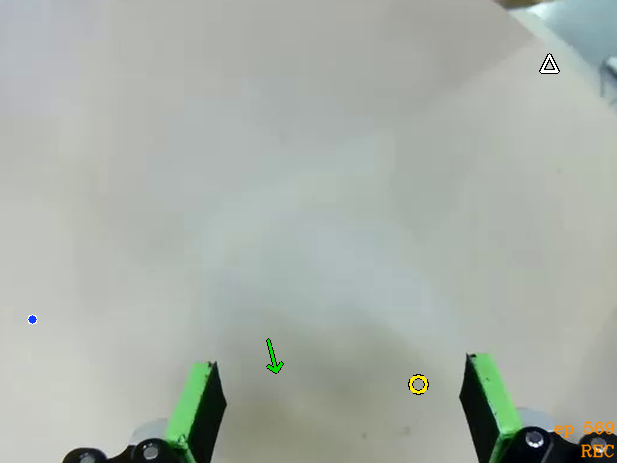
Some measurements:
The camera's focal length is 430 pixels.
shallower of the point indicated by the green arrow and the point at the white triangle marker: point indicated by the green arrow
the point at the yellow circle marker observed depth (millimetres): 247
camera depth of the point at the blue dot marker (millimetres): 229
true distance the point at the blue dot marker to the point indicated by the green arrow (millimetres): 158
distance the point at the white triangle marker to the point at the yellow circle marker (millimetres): 270
